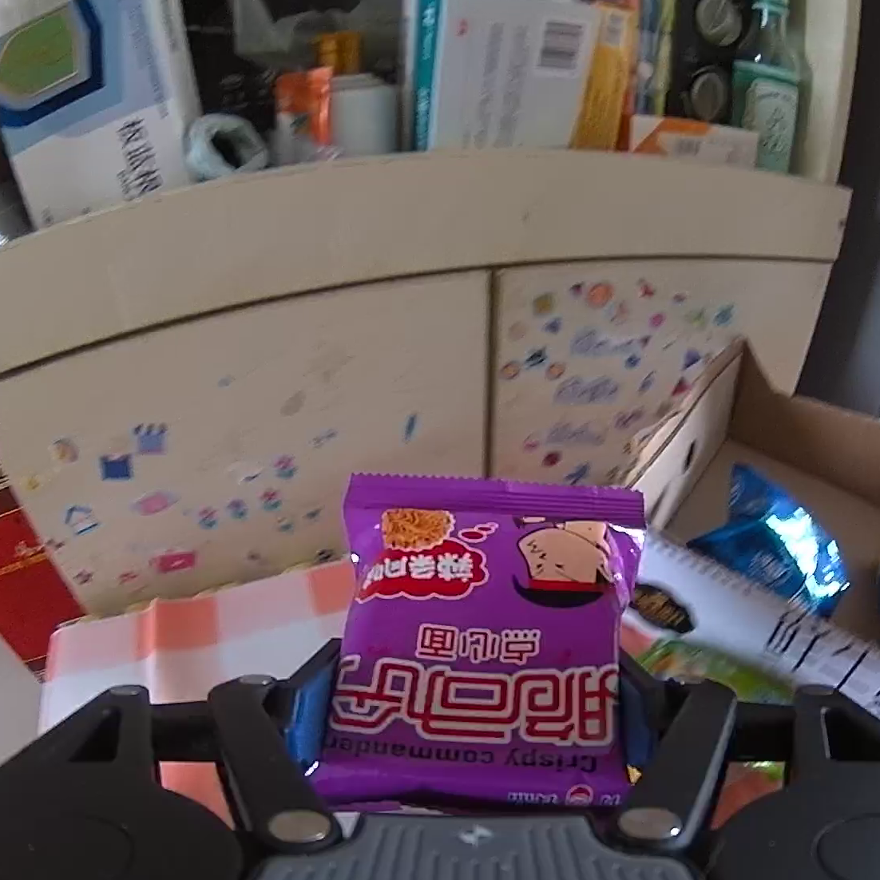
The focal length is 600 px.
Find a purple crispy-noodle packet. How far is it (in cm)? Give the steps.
Location: (482, 646)
Opposite edges: (342, 637), (621, 651)
Apparent size = sqrt((621 - 342)^2 + (651 - 637)^2) = 279 px
Actual size ≈ 6.2 cm
Depth = focal length * actual size / apparent size = 600 * 6.2 / 279 = 13.3 cm
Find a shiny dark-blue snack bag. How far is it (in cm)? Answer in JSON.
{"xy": [778, 558], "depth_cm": 24.2}
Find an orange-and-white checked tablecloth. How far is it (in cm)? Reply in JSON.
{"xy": [195, 622], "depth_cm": 29.7}
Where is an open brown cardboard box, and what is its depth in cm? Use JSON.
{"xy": [826, 438], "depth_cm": 34.9}
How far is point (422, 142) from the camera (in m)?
0.234
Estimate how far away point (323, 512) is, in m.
0.325
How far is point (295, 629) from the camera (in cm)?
29.8
